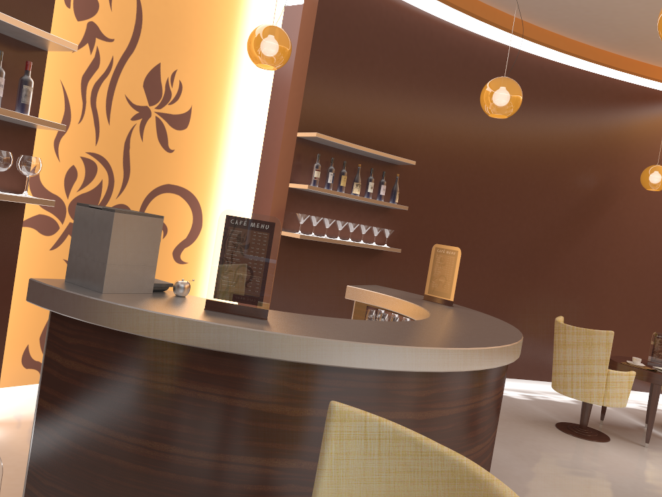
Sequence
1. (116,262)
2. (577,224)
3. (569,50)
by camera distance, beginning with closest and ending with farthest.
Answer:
(116,262) → (569,50) → (577,224)

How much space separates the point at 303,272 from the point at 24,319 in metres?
2.28

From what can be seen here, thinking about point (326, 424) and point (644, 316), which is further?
point (644, 316)

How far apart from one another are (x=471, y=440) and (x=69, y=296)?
6.04ft

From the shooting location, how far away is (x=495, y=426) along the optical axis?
9.79 ft

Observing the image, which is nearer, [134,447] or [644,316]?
[134,447]

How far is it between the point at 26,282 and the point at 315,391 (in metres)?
2.95

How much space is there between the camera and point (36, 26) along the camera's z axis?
3277 millimetres

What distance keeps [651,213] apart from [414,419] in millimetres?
6122

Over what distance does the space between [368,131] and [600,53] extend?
10.1 ft

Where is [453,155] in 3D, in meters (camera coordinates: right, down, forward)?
(1.31, -1.00, 6.27)

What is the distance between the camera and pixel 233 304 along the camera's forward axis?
2373mm

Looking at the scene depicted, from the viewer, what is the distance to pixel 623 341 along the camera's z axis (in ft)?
23.8

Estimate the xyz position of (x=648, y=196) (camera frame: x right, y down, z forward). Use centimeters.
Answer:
(390, -64, 718)

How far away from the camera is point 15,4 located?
315 centimetres

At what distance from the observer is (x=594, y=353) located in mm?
5099

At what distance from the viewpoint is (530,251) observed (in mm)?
6808

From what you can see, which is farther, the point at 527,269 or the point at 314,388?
the point at 527,269

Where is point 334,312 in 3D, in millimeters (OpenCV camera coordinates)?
(38, 614, 5674)

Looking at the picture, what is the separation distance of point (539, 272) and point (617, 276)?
1.09 meters

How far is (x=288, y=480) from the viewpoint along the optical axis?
2.22 meters

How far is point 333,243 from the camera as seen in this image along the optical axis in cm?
522

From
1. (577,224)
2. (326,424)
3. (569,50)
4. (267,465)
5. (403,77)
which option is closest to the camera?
(326,424)
